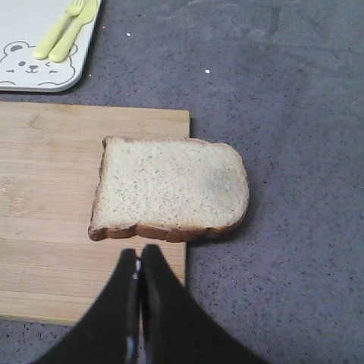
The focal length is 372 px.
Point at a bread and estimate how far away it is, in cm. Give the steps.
Position in the image: (170, 185)
Endpoints: (97, 188), (249, 191)
Apparent size = sqrt((249 - 97)**2 + (191 - 188)**2) = 152 px
Real size ~ 13.7 cm
Depth = focal length * real size / apparent size = 372 * 13.7 / 152 = 33.5 cm
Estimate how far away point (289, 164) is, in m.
0.39
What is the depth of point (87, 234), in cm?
33.6
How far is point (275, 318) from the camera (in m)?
0.30
